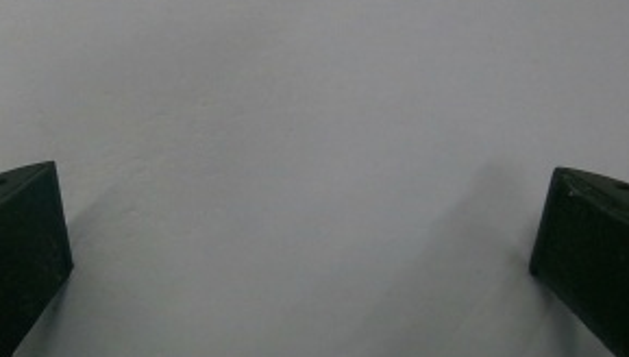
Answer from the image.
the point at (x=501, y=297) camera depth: 3.9 in
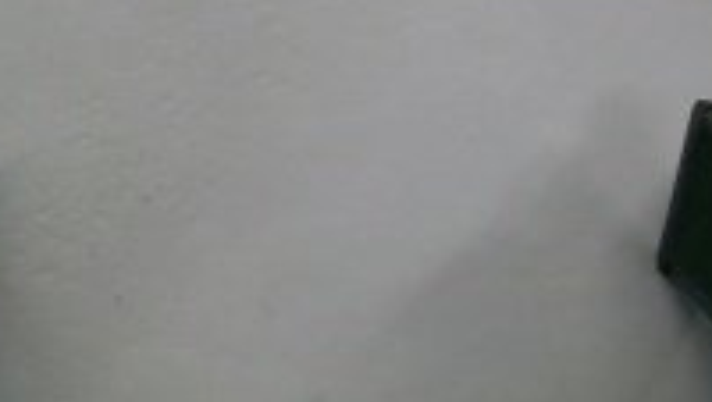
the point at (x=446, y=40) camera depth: 4.5 in
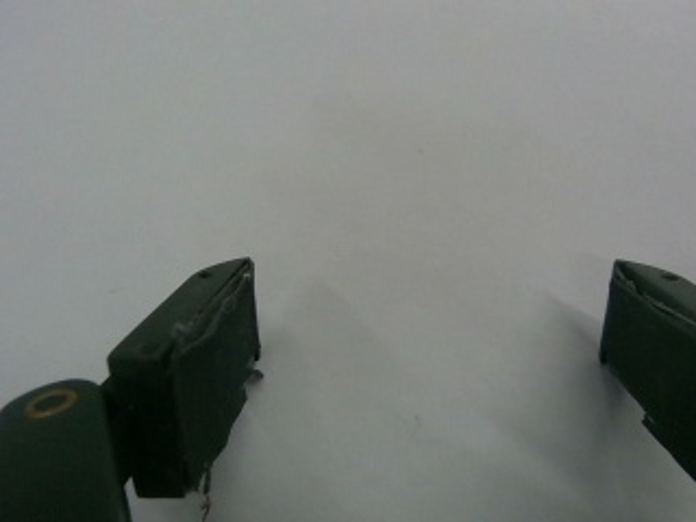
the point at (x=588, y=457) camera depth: 3.7 in
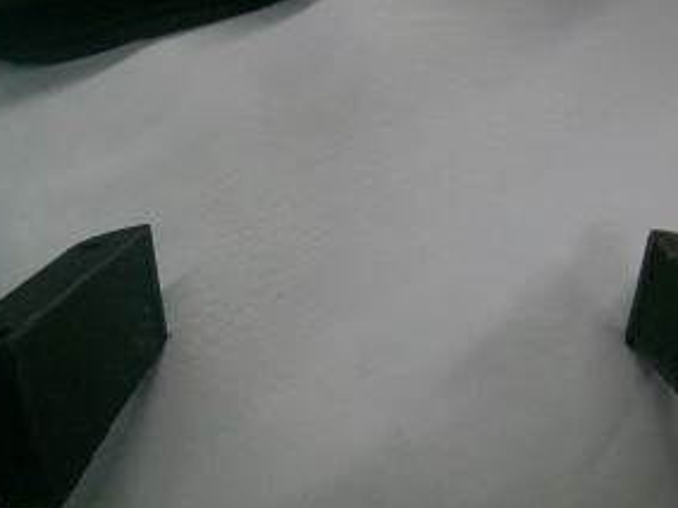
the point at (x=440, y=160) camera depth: 4.6 in
